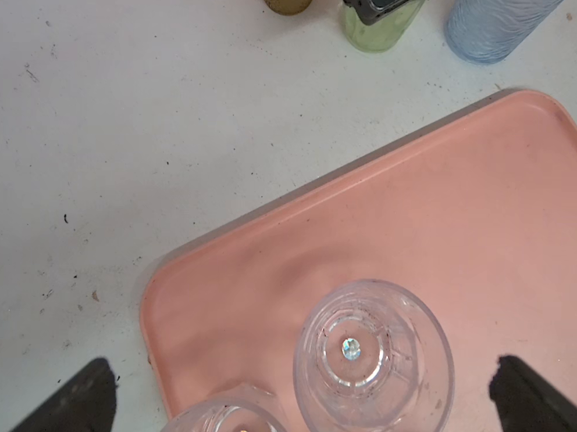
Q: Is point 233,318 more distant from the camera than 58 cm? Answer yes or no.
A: no
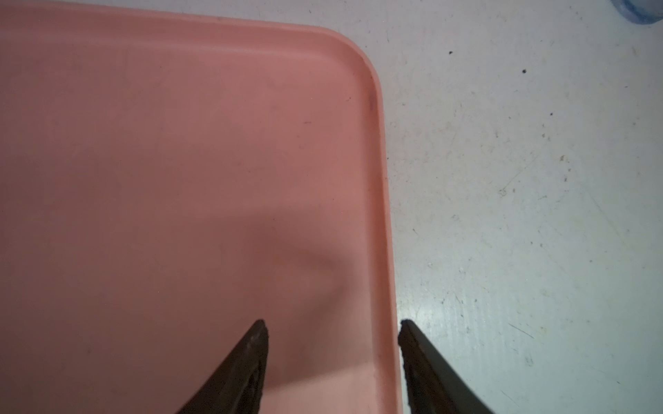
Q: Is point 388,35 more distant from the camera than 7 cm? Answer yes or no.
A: yes
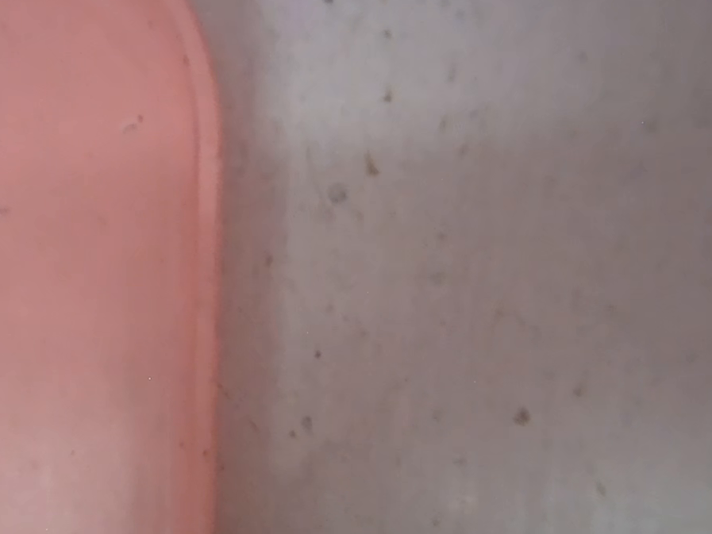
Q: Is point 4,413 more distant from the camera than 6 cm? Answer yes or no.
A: yes
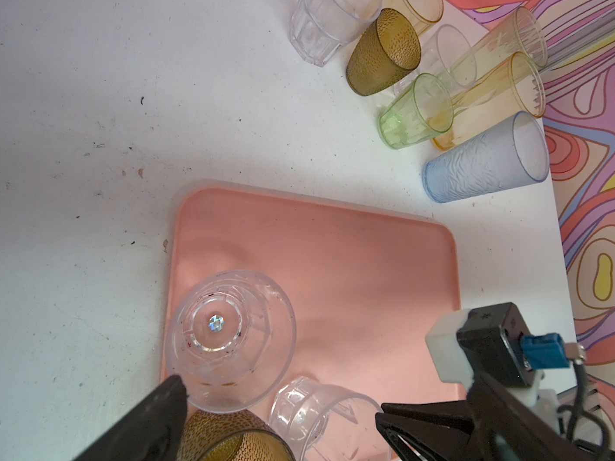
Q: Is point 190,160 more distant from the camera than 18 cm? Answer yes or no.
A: yes
